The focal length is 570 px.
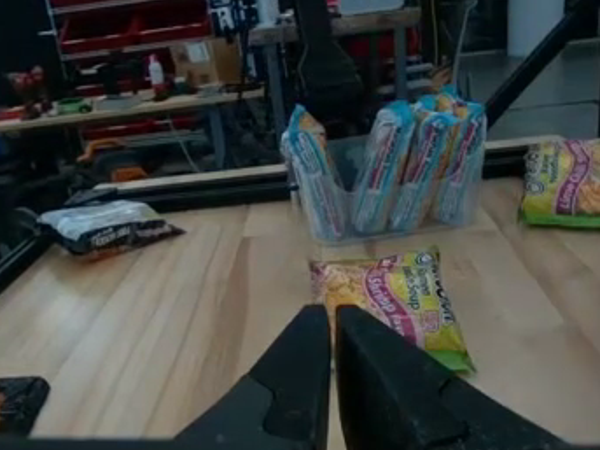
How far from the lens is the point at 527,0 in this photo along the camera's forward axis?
14.745 feet

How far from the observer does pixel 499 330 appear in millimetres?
418

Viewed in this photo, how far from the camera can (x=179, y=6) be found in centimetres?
354.1

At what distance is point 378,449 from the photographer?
7.8 centimetres

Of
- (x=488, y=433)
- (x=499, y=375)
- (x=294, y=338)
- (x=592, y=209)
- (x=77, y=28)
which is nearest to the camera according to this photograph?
(x=488, y=433)

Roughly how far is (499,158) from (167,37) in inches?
125.11

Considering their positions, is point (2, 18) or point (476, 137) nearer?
point (476, 137)

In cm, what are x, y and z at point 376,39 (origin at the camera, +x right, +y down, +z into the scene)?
(35.7, -86.4, 266.3)

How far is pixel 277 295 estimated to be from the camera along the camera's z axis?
1.652 ft

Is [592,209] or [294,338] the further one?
[592,209]

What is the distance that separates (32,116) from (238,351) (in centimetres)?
286.2

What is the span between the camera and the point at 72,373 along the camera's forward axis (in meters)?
0.418

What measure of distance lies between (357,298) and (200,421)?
35.4 cm

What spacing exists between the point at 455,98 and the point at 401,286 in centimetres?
28.1

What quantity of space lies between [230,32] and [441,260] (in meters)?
2.396

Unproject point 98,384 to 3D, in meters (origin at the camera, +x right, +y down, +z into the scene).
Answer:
(-0.146, 0.115, 0.404)

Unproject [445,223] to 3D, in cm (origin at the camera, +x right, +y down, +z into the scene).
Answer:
(15.6, -0.2, 61.5)

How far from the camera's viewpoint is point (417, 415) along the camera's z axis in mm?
64

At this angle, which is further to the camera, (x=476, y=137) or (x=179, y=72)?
(x=179, y=72)

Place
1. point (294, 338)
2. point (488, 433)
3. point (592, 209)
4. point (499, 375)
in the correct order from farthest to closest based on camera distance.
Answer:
point (592, 209), point (499, 375), point (294, 338), point (488, 433)

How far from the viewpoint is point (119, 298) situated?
1.724 feet

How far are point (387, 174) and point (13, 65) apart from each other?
373.5cm

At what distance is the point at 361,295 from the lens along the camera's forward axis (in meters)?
0.414
